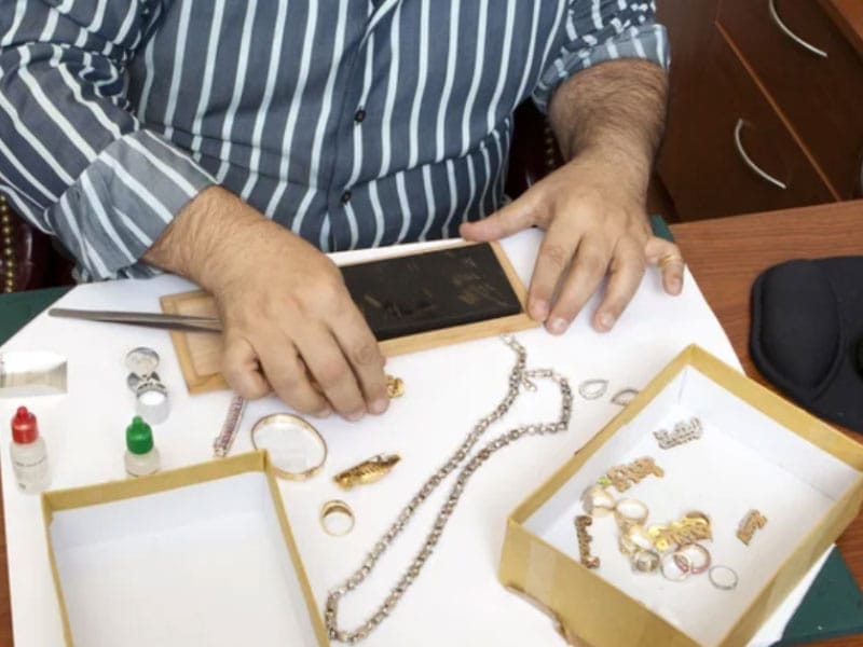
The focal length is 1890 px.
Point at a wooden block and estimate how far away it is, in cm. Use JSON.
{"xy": [391, 307], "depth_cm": 159.1}
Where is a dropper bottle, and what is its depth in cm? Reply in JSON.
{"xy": [28, 453], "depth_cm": 142.6}
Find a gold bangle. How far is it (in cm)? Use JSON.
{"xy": [270, 450], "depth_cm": 147.7}
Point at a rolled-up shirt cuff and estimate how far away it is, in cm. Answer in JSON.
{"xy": [125, 205], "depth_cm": 159.7}
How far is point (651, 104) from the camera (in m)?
1.90
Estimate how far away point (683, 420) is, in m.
1.52
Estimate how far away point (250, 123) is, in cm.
176.6
